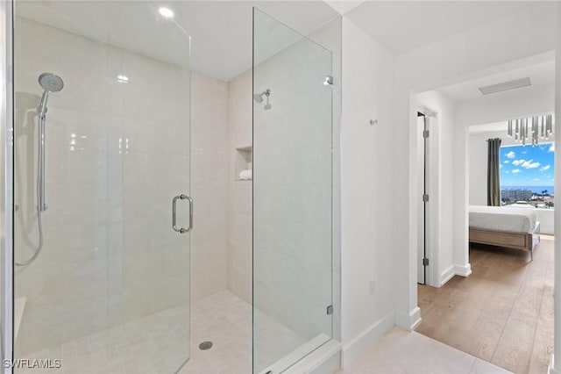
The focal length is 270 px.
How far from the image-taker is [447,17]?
5.95 feet

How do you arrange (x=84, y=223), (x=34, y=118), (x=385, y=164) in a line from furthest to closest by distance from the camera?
1. (x=385, y=164)
2. (x=84, y=223)
3. (x=34, y=118)

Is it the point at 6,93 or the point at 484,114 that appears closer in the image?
the point at 6,93

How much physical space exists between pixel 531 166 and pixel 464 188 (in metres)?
4.83

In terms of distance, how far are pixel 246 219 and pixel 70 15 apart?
79.3 inches

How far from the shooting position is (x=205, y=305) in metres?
2.66

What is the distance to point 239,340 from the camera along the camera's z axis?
2086mm

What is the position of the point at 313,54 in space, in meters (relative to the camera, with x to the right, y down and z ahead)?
(0.22, -0.89, 1.80)

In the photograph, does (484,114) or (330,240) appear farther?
(484,114)

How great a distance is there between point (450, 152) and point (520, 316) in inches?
80.1

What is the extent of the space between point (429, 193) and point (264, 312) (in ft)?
8.72

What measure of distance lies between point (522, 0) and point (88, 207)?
10.3 ft

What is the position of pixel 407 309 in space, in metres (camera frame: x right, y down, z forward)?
(1.09, 1.06, 2.30)

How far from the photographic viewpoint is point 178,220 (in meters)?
2.19

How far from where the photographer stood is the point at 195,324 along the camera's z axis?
7.63 feet

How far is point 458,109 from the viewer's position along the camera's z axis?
12.3 feet

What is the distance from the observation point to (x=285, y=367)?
1.59 m

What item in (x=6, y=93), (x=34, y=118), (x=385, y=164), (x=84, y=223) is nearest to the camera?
(x=6, y=93)

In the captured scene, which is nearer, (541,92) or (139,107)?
(139,107)

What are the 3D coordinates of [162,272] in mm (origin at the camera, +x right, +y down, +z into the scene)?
(-944, 684, 2129)

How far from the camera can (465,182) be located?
3633mm

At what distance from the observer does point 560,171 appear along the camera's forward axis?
1530 mm

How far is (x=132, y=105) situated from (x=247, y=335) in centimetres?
200
